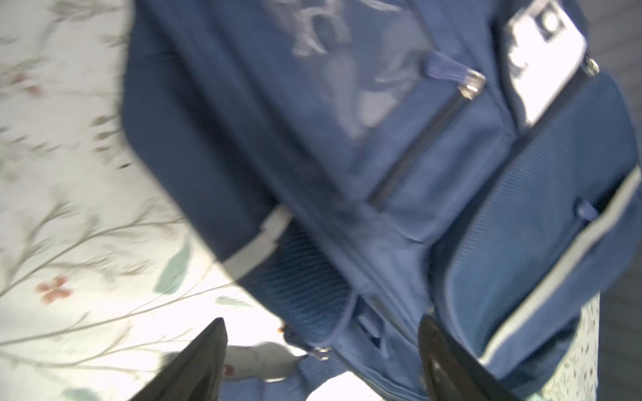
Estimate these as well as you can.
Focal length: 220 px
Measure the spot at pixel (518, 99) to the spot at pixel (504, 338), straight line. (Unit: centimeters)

Estimated: 15.4 cm.

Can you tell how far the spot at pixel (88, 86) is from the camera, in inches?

It's roughly 4.7 in from the lens.

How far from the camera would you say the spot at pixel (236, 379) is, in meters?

Looks like 0.148 m.

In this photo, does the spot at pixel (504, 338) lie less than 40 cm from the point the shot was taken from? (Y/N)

Y.

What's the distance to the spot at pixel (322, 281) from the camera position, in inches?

It's roughly 5.1 in from the lens.

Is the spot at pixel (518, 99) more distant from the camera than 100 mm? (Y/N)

Y.

